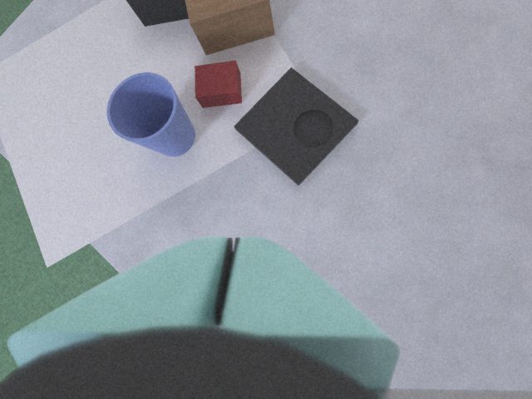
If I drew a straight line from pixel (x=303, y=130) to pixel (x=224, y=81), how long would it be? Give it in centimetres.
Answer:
10.3
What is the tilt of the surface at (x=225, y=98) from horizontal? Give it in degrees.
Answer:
90
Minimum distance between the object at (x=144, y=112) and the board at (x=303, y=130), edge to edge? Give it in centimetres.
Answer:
4.7
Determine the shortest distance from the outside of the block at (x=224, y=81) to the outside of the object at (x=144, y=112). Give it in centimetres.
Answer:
1.9
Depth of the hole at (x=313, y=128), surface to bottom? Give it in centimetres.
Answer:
0.7
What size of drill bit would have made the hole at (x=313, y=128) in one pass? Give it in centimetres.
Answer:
4.4
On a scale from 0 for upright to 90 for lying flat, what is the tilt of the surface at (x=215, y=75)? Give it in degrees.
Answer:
90
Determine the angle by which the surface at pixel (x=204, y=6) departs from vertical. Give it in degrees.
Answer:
90
